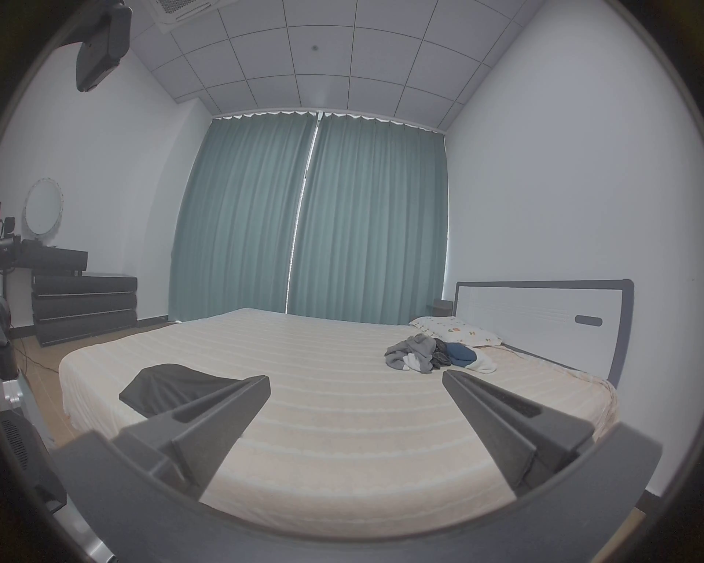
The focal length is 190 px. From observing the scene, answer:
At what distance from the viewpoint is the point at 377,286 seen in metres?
1.959

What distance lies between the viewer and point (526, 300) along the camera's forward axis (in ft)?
2.934

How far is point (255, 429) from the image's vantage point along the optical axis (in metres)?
0.305

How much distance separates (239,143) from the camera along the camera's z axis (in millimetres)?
1878

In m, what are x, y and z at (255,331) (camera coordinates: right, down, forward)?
(-0.539, 0.269, 0.973)

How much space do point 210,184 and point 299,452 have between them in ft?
9.078

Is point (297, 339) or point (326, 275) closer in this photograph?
point (297, 339)

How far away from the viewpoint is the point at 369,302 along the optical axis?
6.412 ft

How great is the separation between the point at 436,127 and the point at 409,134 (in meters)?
0.407

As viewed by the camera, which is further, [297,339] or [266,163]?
[266,163]

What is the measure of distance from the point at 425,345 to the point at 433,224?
166.7 centimetres

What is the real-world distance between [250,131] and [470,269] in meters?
3.044

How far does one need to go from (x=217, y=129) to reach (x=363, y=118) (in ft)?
6.680

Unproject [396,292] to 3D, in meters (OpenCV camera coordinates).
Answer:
(0.470, 0.106, 1.977)

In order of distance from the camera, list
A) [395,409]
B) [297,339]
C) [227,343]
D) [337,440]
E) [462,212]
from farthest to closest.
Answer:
[462,212] → [297,339] → [227,343] → [395,409] → [337,440]

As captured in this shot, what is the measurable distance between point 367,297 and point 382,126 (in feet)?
7.006

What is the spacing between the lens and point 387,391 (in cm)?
53.7

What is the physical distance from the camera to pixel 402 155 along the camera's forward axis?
1.989m

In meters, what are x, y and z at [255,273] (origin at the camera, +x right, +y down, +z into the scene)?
(-1.027, -0.100, 1.895)

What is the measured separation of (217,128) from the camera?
1846 mm

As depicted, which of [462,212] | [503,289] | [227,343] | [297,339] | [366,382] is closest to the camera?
[366,382]

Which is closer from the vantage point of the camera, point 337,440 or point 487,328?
point 337,440

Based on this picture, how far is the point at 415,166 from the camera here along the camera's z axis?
6.558 feet
